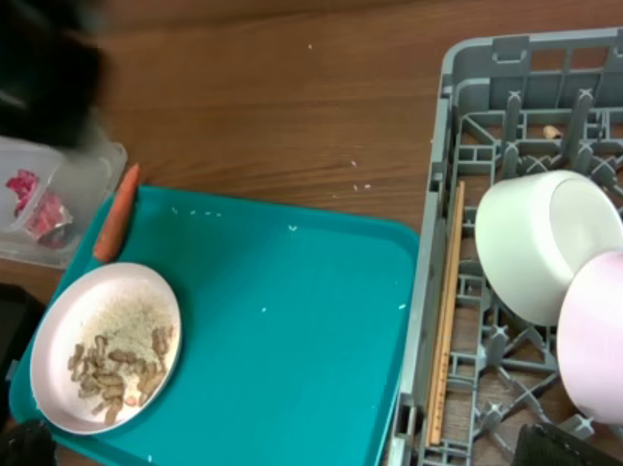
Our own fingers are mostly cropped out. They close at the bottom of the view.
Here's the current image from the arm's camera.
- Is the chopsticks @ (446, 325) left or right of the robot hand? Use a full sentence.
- To grasp the chopsticks @ (446, 325), the jaws have to slide right.
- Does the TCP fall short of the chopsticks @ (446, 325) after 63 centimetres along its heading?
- no
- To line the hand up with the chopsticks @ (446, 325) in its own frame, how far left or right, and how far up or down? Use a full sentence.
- To center the chopsticks @ (446, 325) on the tool axis, the gripper moves 13.5 centimetres to the right and 14.7 centimetres down.
